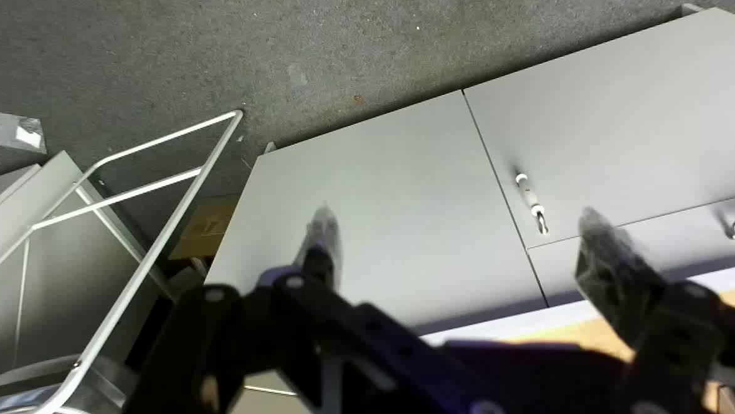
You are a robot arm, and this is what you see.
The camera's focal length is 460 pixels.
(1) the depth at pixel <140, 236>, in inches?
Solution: Maybe 66.6 inches.
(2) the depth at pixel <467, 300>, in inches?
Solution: Maybe 26.1 inches.
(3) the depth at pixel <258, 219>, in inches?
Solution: Maybe 43.8 inches.
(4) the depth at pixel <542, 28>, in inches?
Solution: Maybe 49.7 inches.
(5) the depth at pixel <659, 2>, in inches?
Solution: Maybe 47.8 inches.
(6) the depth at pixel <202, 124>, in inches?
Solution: Maybe 58.0 inches.
